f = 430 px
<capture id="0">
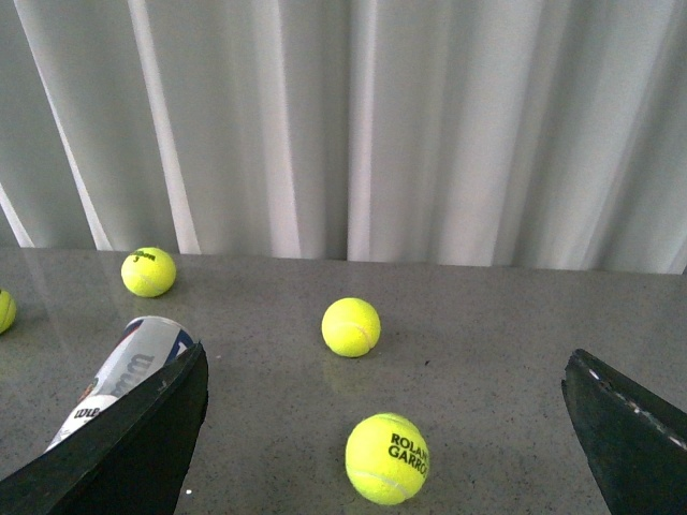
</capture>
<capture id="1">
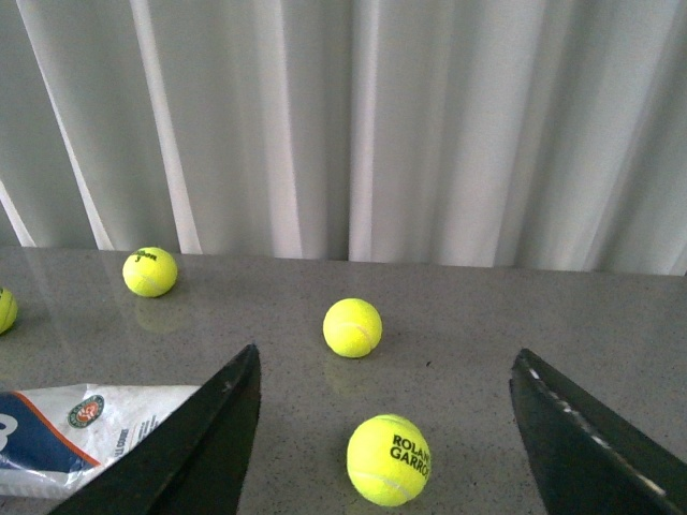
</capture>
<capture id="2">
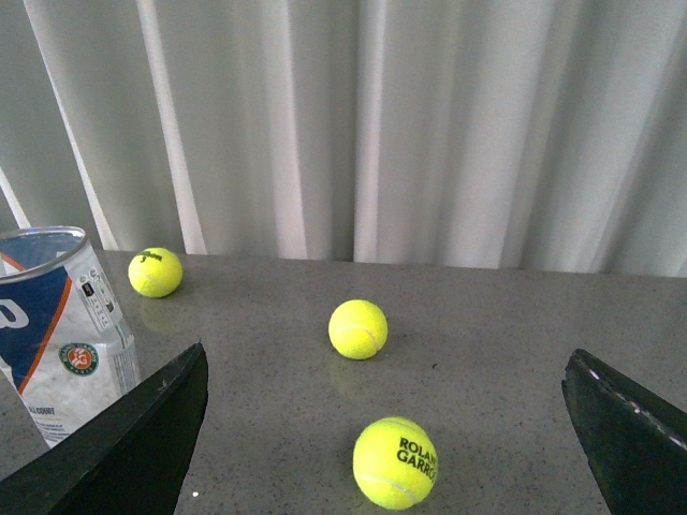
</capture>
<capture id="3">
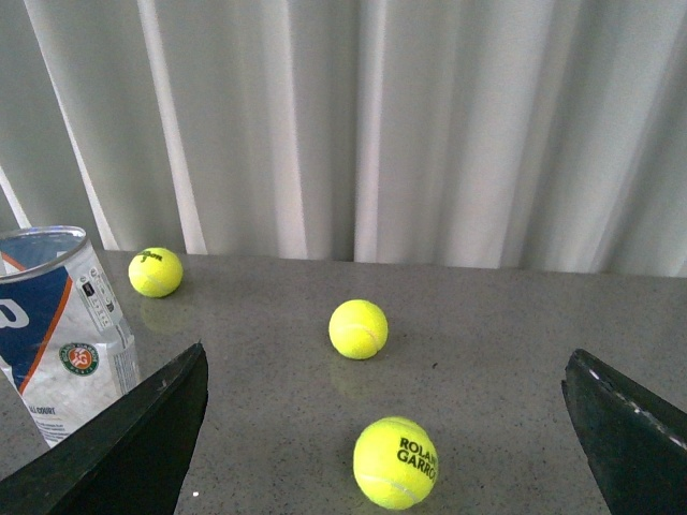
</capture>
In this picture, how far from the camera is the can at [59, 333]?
I'd say 25.1cm.
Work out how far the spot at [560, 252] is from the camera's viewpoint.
Estimated at 70.3cm.
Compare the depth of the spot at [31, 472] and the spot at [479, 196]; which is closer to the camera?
Going with the spot at [31, 472].
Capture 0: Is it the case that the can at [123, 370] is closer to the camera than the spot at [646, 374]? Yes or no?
Yes
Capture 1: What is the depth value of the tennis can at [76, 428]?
Depth: 34.6cm.
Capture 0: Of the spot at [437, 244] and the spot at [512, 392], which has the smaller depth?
It's the spot at [512, 392].
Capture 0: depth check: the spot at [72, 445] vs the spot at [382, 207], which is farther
The spot at [382, 207] is the more distant one.
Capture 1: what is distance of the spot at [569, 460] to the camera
Roughly 7.7cm from the viewpoint.
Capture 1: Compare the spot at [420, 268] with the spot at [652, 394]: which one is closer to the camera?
That's the spot at [652, 394].
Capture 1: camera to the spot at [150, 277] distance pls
That's 58.1cm.
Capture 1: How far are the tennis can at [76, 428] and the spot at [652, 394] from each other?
That's roughly 56.5cm.
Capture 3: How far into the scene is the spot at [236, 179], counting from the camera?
Maybe 68.0cm.
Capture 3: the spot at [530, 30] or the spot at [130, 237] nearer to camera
I'd say the spot at [530, 30].
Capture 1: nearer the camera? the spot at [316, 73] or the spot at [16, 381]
It looks like the spot at [16, 381] is nearer.
